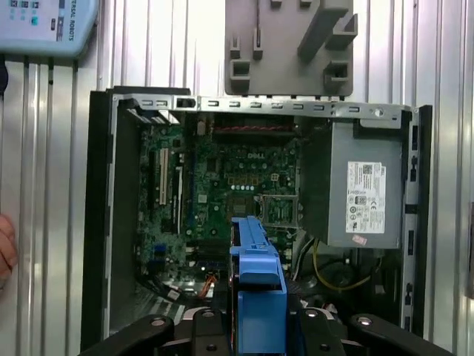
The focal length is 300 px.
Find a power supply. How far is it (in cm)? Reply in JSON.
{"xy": [355, 186], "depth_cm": 32.1}
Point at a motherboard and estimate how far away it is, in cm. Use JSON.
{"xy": [223, 193], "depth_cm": 46.2}
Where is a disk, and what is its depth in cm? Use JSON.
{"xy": [255, 275], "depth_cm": 12.7}
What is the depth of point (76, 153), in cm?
48.1
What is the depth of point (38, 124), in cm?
48.2
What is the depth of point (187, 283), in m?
0.457
